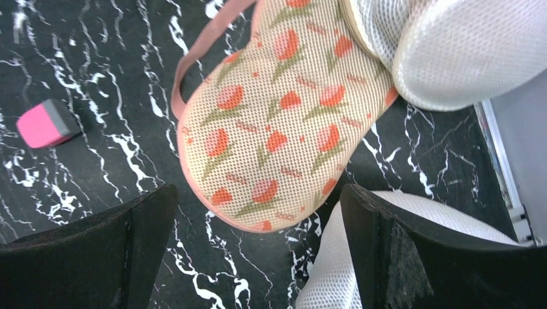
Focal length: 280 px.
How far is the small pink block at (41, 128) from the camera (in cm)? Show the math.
Physical size ≈ 5.7 cm
Endpoints: (24, 139), (69, 112)
Apparent size = sqrt((69 - 24)^2 + (139 - 112)^2) = 52 px
Distance from the camera = focal length * physical size / apparent size = 280 * 5.7 / 52 = 30.7 cm
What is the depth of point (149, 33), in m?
0.317
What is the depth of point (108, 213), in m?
0.099
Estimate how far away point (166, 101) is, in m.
0.324
